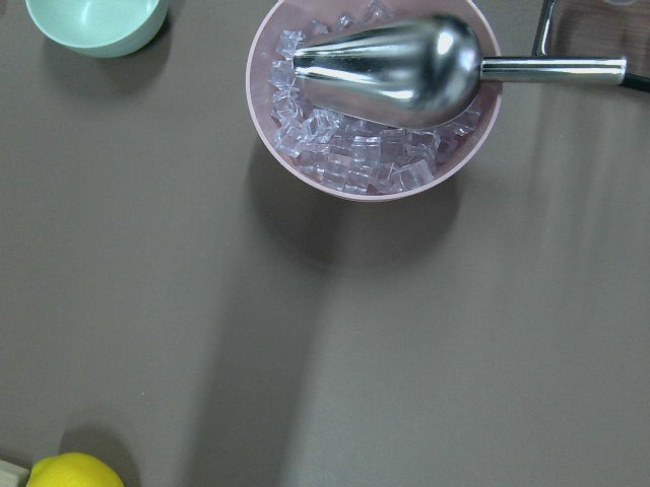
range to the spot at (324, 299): 43 cm.
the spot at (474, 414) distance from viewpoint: 41 cm.
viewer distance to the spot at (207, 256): 44 cm.
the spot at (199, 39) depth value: 48 cm.
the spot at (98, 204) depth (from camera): 45 cm.
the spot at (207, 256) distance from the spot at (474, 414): 28 cm.
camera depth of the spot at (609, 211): 43 cm.
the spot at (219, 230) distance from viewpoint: 44 cm.
